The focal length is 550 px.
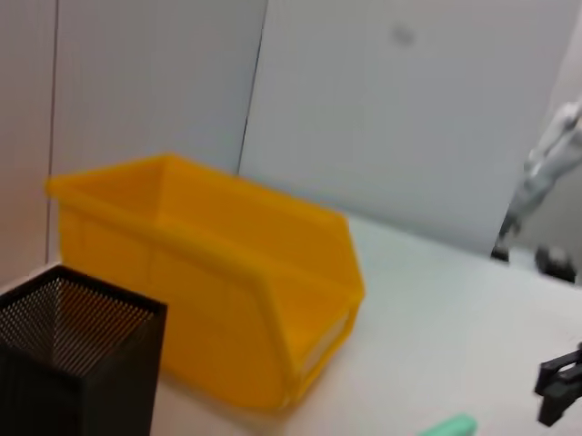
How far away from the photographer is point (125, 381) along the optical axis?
11.06 inches

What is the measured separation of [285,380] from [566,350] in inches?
14.46

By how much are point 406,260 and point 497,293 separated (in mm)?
116

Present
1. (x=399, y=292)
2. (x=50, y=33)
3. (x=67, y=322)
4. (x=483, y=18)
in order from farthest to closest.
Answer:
(x=483, y=18)
(x=399, y=292)
(x=50, y=33)
(x=67, y=322)

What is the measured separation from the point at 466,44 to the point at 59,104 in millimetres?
523

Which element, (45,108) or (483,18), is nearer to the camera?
(45,108)

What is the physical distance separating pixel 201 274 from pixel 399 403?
197 millimetres

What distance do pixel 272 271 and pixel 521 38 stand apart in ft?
1.559

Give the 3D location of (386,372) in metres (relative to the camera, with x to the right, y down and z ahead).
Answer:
(0.087, 0.131, 0.478)

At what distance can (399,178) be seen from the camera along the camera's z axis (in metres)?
0.826

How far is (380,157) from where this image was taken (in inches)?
32.55

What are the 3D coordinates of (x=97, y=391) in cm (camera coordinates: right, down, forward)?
(-8.5, 7.8, 25.4)

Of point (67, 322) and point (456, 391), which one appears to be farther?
point (456, 391)

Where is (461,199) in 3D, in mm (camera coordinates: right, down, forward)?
(255, -31, 804)

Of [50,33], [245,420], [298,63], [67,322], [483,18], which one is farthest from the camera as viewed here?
[298,63]

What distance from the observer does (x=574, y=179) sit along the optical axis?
232.9 centimetres

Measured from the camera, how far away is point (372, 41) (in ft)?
2.558

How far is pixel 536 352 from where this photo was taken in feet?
1.844

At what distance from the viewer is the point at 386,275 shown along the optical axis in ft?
2.179

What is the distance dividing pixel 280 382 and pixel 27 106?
0.294 metres

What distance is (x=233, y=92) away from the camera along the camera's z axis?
0.811 m

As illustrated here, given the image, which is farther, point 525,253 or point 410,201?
point 525,253

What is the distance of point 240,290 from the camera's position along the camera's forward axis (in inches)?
14.03
